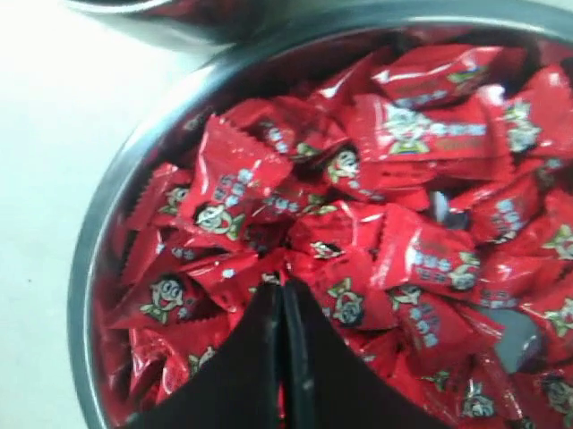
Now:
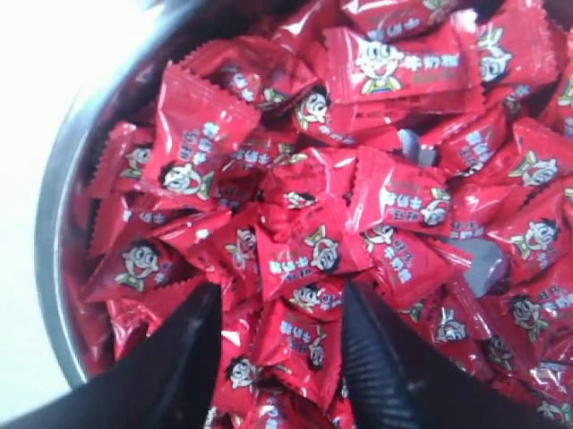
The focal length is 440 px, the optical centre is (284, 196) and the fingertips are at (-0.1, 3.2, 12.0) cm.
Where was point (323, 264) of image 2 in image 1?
[345, 317]
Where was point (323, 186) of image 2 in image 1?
[350, 239]
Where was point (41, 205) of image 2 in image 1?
[83, 231]
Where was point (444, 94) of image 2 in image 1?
[471, 160]
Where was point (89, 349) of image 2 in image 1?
[107, 378]
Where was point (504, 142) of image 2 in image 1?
[536, 213]
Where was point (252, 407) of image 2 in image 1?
out of view
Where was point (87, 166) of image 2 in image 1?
[129, 199]
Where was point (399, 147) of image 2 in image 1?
[427, 208]
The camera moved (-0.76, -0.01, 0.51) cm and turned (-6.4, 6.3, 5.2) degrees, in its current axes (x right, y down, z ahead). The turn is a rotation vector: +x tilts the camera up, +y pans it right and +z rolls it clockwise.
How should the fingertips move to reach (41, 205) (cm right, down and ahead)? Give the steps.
In image 1: (83, 231)
Lens distortion: small, but the parallax is too slight for a reliable depth
Depth ≈ 13.8 cm
Right of the camera = (x - centre x) × depth / focal length = (41 - 284) × 13.8 / 440 = -7.6 cm
Down from the camera = (y - centre y) × depth / focal length = (205 - 196) × 13.8 / 440 = 0.3 cm
Offset = (right, down, depth) - fingertips = (-7.6, 0.3, 13.8) - (-0.1, 3.2, 12.0) = (-7.5, -2.9, 1.8) cm
Between the fingers? no
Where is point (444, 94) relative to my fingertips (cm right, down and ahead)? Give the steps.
In image 1: (471, 160)
Lens distortion: small
Corrected for the turn = (471, 160) rotated by (6.4, -6.3, -5.2) degrees = (413, 98)
Shift in x = 413 - 444 = -31 px
Pixels from centre = 413 - 284 = 129 px
Depth = (focal length × move right - pixels from centre × move ahead) / shift = (440 × (-0.76) - 129 × 0.51) / (-31) = (-334.4 - 65.79) / (-31) = -400.19 / (-31) = 12.9 cm
Right of the camera = (x - centre x) × depth / focal length = (444 - 284) × 12.9 / 440 = 4.7 cm
Down from the camera = (y - centre y) × depth / focal length = (94 - 196) × 12.9 / 440 = -3.0 cm
Offset = (right, down, depth) - fingertips = (4.7, -3.0, 12.9) - (-0.1, 3.2, 12.0) = (4.8, -6.2, 0.9) cm
Between the fingers? no
